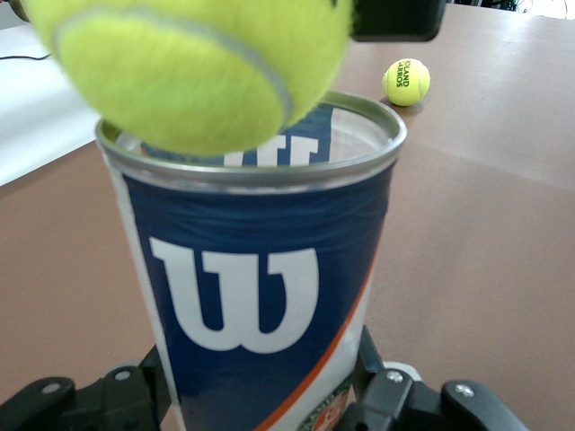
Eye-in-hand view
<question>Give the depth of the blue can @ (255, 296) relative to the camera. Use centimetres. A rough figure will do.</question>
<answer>8 centimeters</answer>
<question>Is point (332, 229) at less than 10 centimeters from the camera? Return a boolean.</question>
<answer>True</answer>
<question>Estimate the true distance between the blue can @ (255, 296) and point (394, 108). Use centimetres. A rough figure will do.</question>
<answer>51 centimeters</answer>
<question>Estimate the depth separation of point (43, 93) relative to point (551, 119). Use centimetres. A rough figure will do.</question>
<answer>9 centimeters</answer>
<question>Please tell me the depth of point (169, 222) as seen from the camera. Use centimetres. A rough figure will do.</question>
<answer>8 centimeters</answer>
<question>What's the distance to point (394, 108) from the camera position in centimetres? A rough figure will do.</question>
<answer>53 centimeters</answer>
